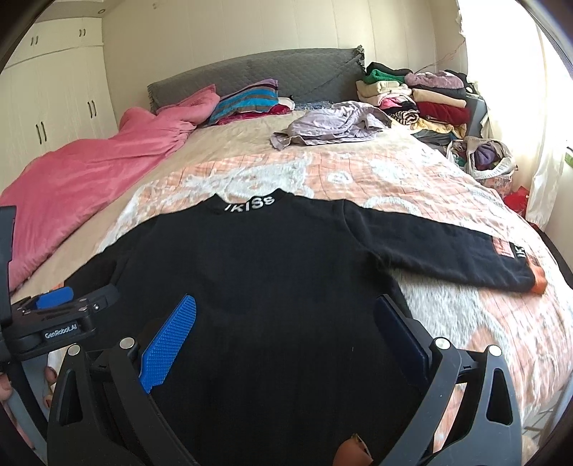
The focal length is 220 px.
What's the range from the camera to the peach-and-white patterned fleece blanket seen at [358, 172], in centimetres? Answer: 49.2 cm
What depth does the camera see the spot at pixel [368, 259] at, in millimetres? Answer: 250 mm
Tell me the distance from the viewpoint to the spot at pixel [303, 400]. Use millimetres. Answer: 145 mm
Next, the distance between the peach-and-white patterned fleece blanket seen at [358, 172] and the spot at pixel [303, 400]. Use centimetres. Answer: 48.0 cm
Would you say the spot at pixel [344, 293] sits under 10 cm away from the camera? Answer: No
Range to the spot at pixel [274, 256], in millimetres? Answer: 287 mm
